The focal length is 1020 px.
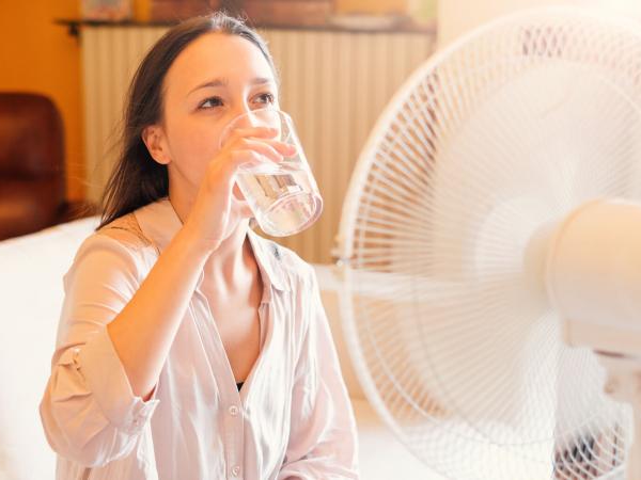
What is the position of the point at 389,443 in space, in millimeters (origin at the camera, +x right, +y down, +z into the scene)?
(128, 379, 1904)

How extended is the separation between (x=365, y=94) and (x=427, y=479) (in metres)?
1.68

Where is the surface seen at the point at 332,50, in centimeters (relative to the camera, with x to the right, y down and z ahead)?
(4, -59, 321)

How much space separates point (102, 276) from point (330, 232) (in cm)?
226

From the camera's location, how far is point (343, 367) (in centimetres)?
215

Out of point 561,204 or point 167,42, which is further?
point 167,42

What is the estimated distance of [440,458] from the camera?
2.74 feet

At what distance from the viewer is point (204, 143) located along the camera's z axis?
1138mm

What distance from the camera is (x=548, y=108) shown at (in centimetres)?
81

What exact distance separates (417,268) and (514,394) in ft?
0.43

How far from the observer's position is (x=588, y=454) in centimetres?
89

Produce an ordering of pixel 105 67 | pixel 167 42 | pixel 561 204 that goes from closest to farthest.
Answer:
pixel 561 204 → pixel 167 42 → pixel 105 67

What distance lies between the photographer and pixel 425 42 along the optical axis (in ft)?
10.1

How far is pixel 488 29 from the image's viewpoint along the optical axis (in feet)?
2.64

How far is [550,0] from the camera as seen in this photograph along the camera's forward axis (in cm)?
226

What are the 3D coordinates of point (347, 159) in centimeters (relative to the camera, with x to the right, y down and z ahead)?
(9, -26, 327)

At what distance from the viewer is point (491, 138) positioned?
0.80 m

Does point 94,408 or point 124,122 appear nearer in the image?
point 94,408

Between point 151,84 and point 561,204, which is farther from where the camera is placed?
point 151,84

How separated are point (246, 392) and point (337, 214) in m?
2.12

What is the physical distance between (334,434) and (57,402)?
0.49m

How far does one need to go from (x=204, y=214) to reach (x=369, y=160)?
192 mm

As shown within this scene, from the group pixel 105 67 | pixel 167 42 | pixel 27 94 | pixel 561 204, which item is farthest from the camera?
pixel 105 67
